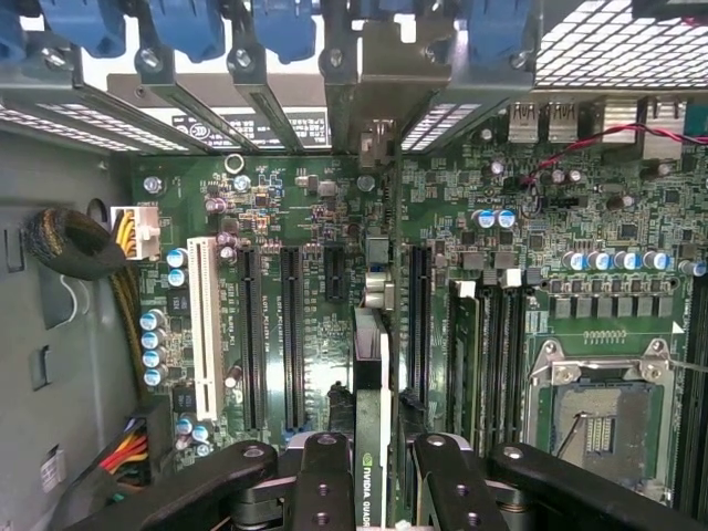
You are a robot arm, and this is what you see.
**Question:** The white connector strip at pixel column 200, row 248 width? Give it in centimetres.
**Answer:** 1.2cm

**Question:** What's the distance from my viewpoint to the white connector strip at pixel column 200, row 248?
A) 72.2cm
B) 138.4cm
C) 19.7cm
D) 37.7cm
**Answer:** C

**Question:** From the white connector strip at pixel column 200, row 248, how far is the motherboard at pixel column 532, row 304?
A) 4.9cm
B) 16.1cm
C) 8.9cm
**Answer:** B

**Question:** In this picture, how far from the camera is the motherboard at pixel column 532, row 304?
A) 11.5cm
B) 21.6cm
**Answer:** B

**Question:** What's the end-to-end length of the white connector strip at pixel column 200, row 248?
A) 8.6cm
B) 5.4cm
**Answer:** A

